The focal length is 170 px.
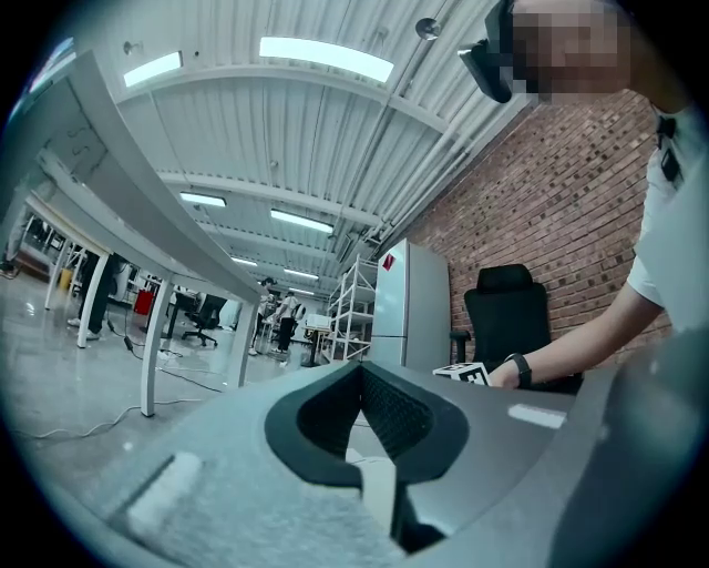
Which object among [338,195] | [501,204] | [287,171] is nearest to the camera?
[501,204]

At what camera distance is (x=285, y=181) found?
2.46 metres

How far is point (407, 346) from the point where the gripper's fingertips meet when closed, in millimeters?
1140

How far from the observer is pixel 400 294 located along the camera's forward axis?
4.194 feet

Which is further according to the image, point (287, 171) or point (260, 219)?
point (260, 219)

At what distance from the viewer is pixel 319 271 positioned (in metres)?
4.93

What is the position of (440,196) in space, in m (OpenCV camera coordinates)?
(1.073, -1.066, 1.920)

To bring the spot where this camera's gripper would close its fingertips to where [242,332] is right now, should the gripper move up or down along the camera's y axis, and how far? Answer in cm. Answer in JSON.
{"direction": "down", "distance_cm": 14.7}

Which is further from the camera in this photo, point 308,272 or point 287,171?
point 308,272

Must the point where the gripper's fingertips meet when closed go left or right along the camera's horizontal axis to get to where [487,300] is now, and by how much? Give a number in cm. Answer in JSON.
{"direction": "right", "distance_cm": 77.6}

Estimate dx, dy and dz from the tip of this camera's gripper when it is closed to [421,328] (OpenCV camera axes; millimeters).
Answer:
(478, 326, 1090)

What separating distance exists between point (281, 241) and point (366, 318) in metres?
3.10

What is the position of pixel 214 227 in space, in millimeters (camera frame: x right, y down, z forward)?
(-3854, -1376, 3605)

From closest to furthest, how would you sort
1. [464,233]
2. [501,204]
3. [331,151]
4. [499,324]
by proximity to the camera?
[499,324], [501,204], [464,233], [331,151]

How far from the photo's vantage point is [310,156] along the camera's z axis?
2.03 meters

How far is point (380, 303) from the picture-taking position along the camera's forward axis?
60.97 inches

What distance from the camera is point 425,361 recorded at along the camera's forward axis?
1.13 metres

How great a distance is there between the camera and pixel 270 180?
7.914ft

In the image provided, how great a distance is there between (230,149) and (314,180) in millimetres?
1435

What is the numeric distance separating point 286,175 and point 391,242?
2.23 meters

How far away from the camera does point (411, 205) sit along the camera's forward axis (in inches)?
86.79

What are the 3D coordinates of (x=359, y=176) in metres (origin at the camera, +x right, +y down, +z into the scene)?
(0.029, -1.531, 2.287)

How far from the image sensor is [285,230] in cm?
373.7

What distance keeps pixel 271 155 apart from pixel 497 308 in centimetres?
312.8

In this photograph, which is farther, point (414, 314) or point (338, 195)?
point (338, 195)

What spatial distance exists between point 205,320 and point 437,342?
3.29 metres

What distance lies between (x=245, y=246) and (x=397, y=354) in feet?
16.87
